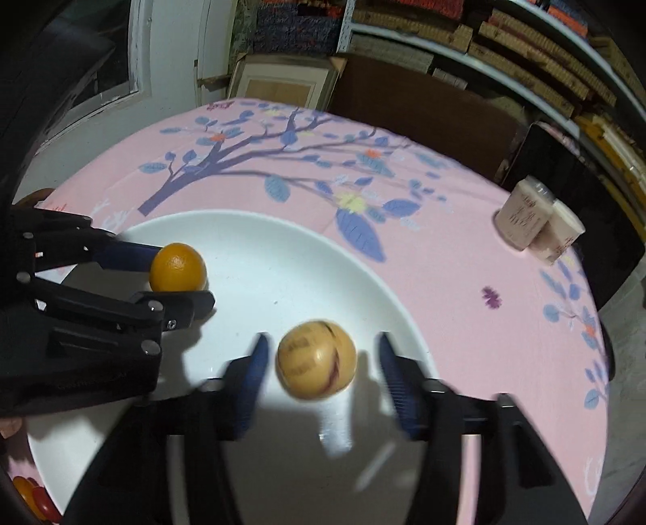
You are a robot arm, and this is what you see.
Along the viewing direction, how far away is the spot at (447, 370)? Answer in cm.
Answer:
15.5 cm
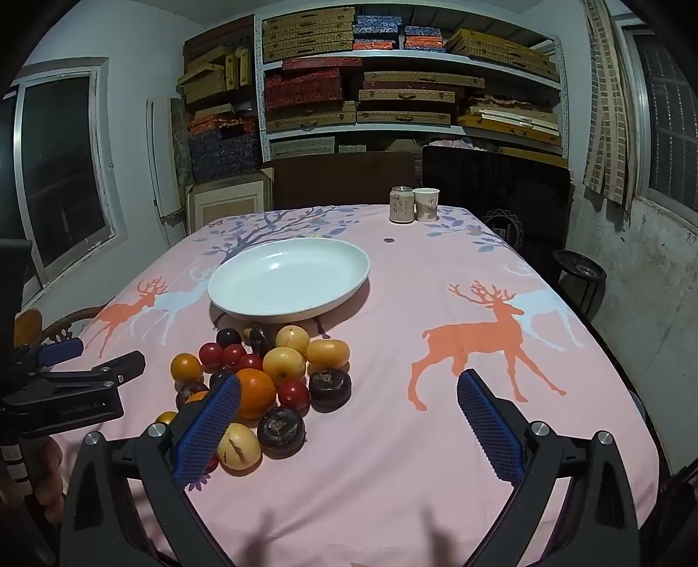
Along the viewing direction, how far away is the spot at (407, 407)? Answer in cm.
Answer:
23.1 cm
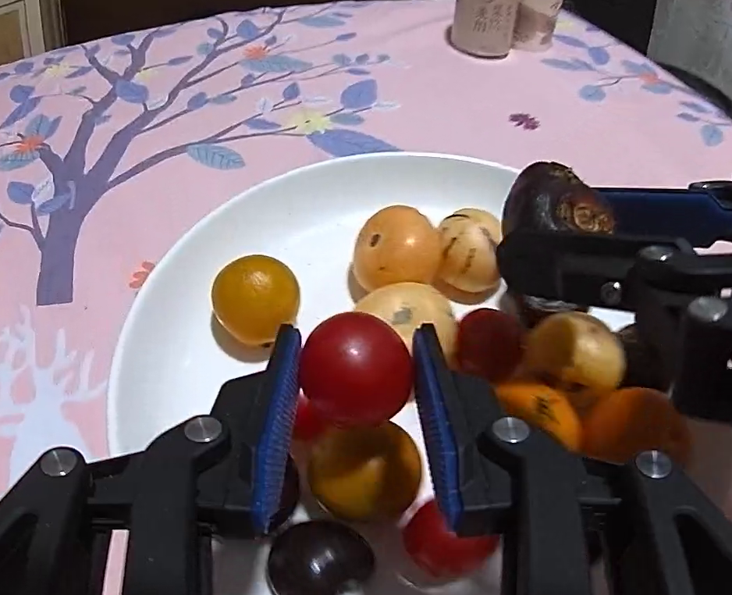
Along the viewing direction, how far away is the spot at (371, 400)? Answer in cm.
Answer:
11.3 cm
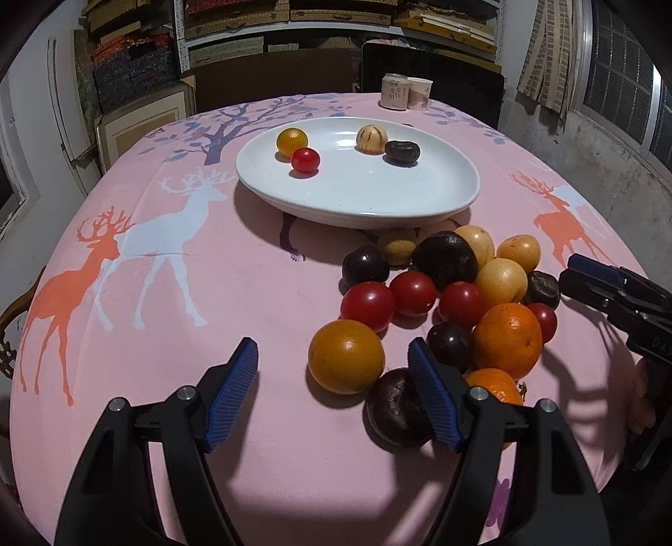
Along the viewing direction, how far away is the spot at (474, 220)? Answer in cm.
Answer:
23.2 cm
